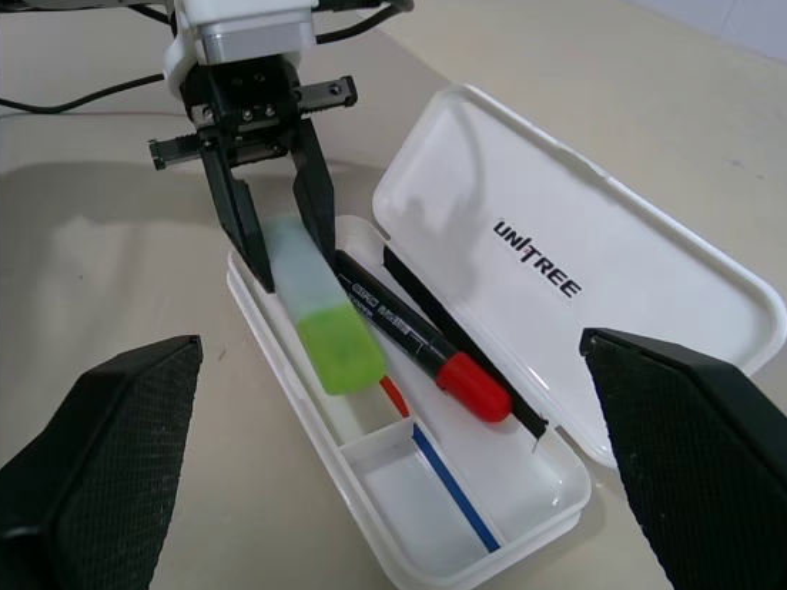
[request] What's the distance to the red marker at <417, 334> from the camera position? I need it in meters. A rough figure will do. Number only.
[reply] 0.27
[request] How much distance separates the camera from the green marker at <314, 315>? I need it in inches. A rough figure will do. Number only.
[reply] 9
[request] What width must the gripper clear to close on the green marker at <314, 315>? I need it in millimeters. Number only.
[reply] 26
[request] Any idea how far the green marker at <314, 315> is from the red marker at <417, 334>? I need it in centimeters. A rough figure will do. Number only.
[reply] 6
